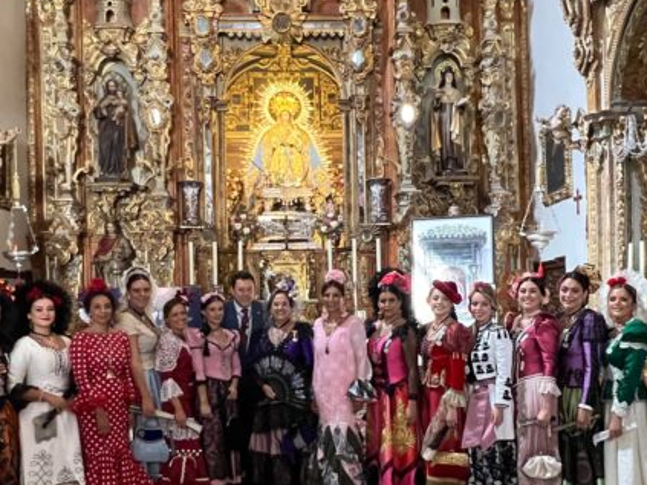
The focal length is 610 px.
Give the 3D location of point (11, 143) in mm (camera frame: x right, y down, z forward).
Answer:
(-4360, -1366, 8689)

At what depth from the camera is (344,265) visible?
1047 centimetres

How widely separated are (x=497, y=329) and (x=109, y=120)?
807 cm

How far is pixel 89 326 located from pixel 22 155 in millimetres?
6763

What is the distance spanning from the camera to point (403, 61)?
1009 cm

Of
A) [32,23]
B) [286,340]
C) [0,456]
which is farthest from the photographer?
[32,23]

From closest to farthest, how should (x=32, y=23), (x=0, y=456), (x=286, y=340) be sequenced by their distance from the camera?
(x=0, y=456) → (x=286, y=340) → (x=32, y=23)

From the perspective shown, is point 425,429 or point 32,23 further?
point 32,23

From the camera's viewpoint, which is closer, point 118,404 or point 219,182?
point 118,404

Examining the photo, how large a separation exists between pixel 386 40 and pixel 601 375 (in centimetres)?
817

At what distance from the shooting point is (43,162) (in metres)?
9.88

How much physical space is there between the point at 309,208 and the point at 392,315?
677 cm

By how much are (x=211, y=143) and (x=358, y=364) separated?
23.4 feet

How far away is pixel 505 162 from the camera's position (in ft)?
33.0

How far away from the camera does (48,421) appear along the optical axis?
373 cm

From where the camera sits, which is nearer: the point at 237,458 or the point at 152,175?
the point at 237,458

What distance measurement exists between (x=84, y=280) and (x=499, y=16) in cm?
802

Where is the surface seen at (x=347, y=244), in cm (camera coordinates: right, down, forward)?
(42, 5, 1046)

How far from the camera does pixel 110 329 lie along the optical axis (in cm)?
406

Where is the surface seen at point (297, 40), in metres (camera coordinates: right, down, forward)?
(-0.45, -3.46, 10.86)

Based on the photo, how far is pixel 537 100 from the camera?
9.78 m

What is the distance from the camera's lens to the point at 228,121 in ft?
37.2

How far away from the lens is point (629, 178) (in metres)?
7.10
